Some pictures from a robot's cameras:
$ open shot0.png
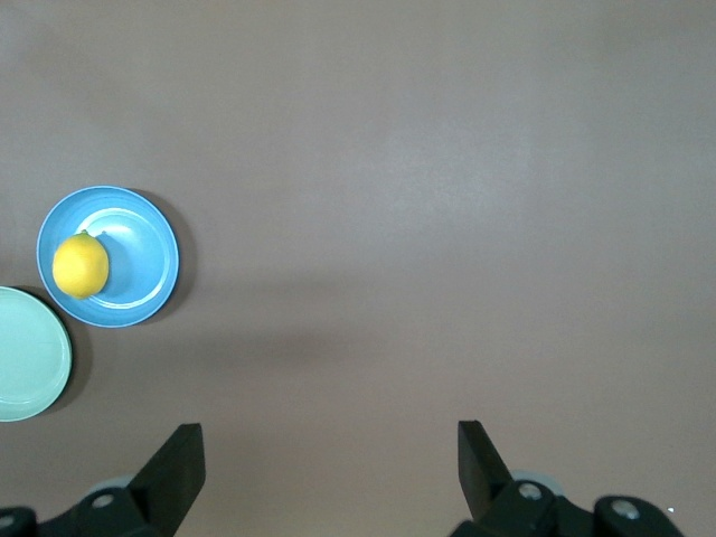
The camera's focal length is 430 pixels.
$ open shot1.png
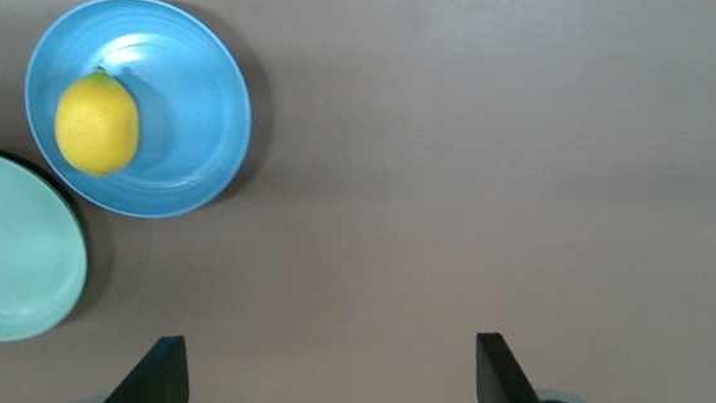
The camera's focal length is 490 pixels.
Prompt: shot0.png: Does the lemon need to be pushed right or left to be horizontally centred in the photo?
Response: Right.

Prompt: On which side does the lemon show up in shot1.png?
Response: Left.

